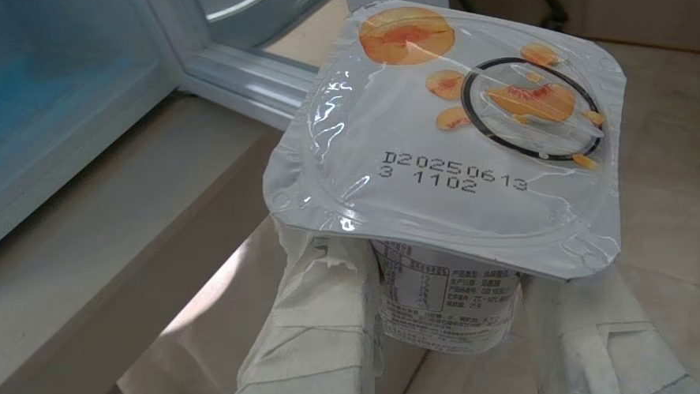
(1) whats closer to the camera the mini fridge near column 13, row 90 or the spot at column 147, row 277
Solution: the spot at column 147, row 277
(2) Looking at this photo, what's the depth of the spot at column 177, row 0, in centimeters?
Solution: roughly 55.6 cm
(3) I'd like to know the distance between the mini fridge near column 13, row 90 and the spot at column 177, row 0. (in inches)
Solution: roughly 8.8 in
